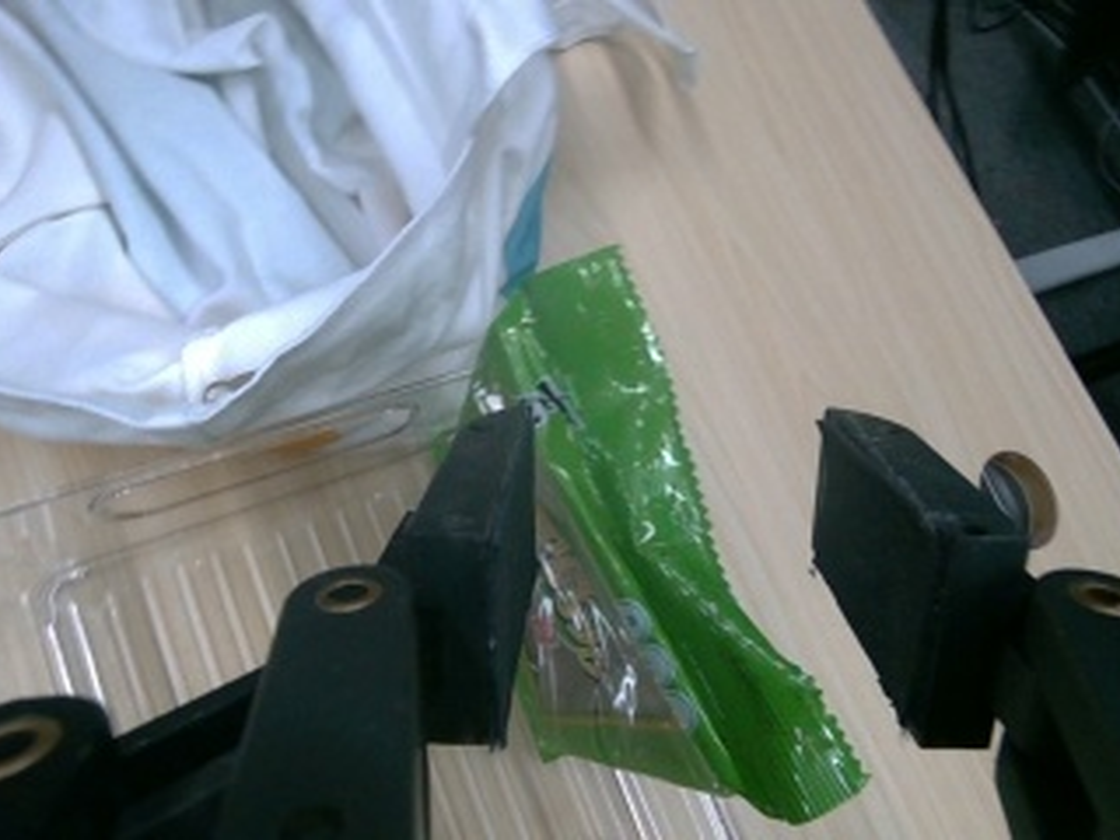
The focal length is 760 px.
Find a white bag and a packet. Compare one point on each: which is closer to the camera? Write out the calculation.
White bag: pixel (208, 187), depth ~ 26.4 cm
Packet: pixel (659, 691), depth ~ 15.0 cm
Depths: 15.0 < 26.4
Closer: packet
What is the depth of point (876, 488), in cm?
8.5
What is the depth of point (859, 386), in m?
0.360
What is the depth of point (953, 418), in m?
0.373
